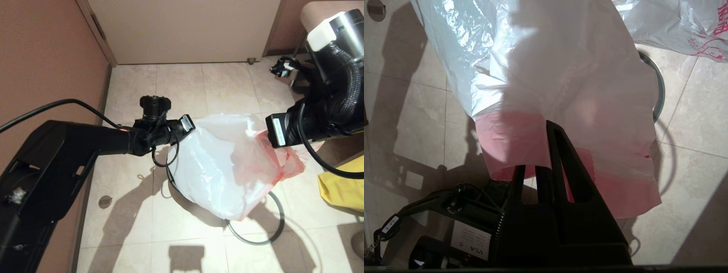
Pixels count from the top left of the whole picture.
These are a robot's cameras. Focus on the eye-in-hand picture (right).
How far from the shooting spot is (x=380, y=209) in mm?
936

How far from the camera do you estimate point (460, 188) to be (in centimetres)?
56.5

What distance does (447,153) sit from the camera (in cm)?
77.9

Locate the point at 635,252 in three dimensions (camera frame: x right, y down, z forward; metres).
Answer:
(0.276, 0.366, 0.791)

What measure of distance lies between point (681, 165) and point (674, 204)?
4.78 inches

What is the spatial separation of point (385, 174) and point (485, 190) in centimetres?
46.4

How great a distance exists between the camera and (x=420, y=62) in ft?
2.275

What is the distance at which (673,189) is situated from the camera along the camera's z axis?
2.231 ft

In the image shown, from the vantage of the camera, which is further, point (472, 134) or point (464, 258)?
point (472, 134)

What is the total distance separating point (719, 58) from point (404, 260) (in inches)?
33.43

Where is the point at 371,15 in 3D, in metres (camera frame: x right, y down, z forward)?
(-0.506, -0.351, 0.668)

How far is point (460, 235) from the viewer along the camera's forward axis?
0.553 meters

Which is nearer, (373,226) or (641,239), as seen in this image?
(641,239)

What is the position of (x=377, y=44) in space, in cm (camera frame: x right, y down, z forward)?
(-51.1, -27.9, 69.9)

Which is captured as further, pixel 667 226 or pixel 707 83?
pixel 667 226

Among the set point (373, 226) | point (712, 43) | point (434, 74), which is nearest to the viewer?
point (712, 43)

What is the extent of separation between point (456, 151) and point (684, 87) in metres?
0.652

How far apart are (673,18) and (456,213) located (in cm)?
57.4

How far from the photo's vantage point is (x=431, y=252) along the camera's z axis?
0.601 m

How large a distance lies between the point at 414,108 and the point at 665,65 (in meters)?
0.710

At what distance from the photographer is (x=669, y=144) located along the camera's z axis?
2.086ft

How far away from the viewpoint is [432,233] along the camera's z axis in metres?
0.573

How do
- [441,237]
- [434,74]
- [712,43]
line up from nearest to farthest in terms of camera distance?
[712,43], [441,237], [434,74]
